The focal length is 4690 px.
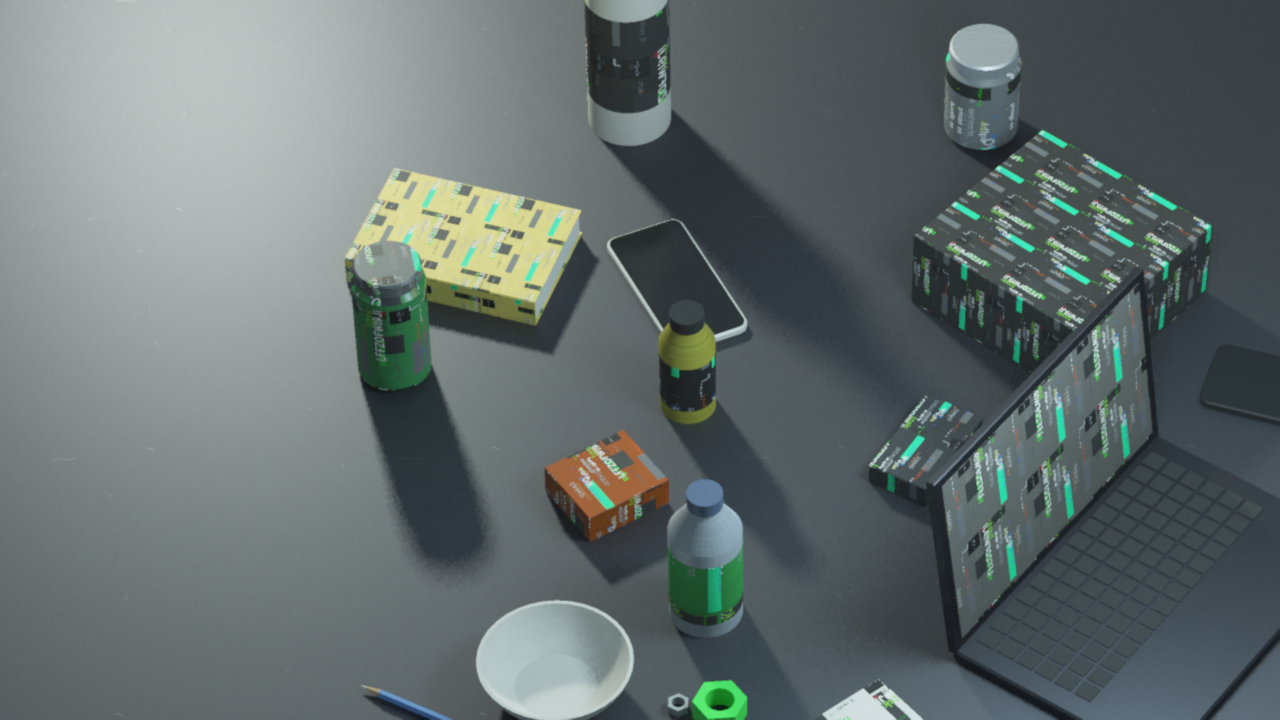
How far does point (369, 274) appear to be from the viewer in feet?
13.080

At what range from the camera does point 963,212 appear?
4095 mm

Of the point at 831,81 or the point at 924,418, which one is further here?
the point at 831,81

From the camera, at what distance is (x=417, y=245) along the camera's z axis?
4.155 m

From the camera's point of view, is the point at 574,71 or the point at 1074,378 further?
the point at 574,71

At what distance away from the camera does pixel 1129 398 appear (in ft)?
12.909

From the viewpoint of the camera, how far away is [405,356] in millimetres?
4035

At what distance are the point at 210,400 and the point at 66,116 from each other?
0.398 meters

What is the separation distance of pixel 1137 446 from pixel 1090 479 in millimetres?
72

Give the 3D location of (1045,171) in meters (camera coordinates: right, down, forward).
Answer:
(0.357, -0.166, 4.129)

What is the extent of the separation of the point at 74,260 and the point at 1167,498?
100.1cm

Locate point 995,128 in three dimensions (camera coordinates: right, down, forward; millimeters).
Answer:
(322, -209, 4245)

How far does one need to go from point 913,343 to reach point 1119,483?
246 millimetres

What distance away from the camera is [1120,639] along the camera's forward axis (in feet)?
12.599

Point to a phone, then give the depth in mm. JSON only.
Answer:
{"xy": [674, 276], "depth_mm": 4151}

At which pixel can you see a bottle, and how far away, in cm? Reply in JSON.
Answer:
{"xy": [705, 563], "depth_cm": 380.0}

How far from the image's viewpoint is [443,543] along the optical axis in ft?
12.939

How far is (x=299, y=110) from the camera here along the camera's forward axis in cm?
432.4
